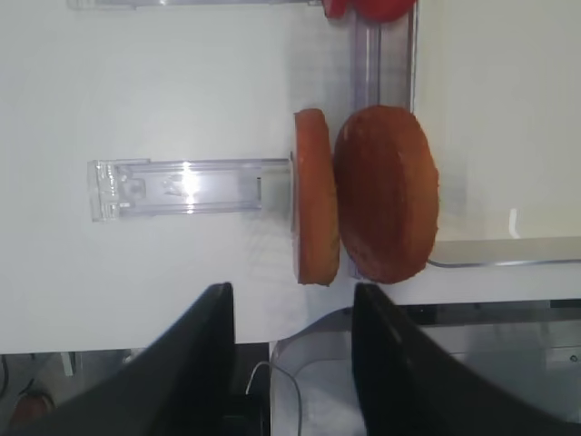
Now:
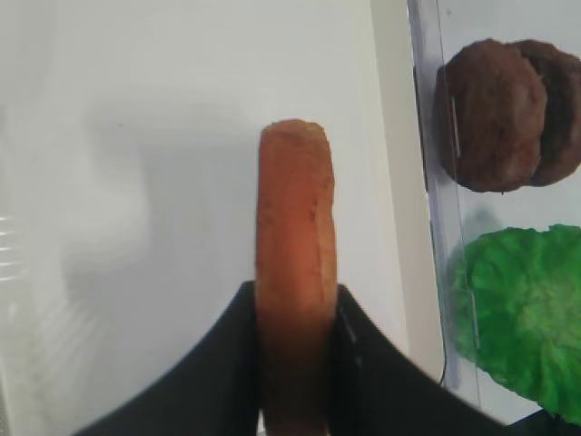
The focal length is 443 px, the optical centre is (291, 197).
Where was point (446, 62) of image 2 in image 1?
out of view
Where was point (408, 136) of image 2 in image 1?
out of view
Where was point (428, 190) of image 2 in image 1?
out of view
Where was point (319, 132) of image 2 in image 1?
moved
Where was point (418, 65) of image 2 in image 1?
out of view
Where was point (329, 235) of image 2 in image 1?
moved
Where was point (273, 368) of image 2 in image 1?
moved
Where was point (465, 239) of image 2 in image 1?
out of view
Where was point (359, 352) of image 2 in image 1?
on the gripper
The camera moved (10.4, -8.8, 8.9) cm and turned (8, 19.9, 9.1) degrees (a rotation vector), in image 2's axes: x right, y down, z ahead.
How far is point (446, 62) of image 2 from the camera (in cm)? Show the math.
Match in image 1: out of view, so can't triangulate
Depth by eye ≈ 31.1 cm
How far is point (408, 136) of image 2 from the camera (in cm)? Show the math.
Match in image 1: out of view, so can't triangulate
Depth by eye ≈ 28.6 cm
